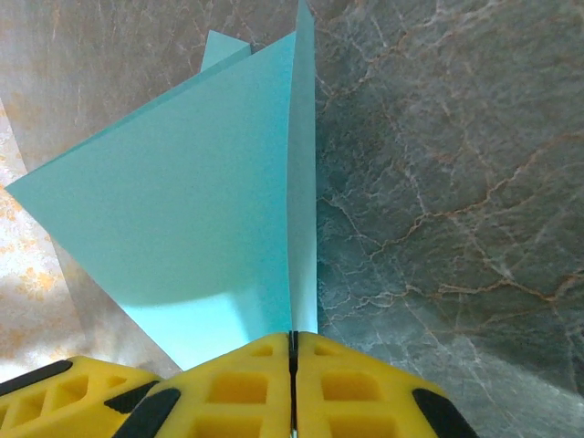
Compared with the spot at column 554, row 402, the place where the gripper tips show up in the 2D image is higher.
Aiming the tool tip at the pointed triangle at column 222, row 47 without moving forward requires 2.7 cm to the left and 7.1 cm up.
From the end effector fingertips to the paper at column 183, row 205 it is 6.7 cm.
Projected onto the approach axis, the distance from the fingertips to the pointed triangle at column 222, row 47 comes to 7.2 cm.
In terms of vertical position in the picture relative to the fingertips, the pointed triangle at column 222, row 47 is further up.
